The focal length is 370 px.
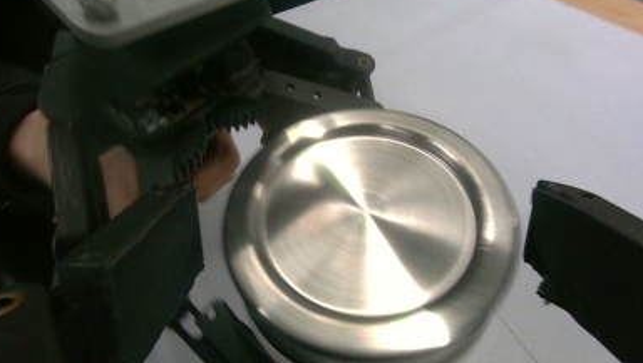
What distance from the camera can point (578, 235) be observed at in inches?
3.03

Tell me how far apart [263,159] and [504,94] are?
28.6cm

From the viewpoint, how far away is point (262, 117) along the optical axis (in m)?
0.154

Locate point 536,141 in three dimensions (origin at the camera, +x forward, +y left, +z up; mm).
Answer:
(275, -166, 31)

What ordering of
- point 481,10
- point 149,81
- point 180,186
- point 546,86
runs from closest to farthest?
point 180,186
point 149,81
point 546,86
point 481,10

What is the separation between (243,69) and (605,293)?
0.126 metres

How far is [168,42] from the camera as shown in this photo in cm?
11.6

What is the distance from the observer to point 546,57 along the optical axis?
33.8cm

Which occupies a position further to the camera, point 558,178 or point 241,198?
point 558,178

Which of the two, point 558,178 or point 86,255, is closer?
point 86,255

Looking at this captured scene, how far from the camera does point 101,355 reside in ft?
0.203

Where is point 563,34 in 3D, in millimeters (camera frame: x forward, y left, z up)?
(357, -244, 149)

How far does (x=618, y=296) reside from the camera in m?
0.068

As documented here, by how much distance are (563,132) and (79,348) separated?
32.2cm

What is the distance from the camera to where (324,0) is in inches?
17.93

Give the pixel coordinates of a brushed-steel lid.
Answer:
[369,233]

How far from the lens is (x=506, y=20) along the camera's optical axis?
385 millimetres

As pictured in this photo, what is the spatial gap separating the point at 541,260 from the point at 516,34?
0.358 meters
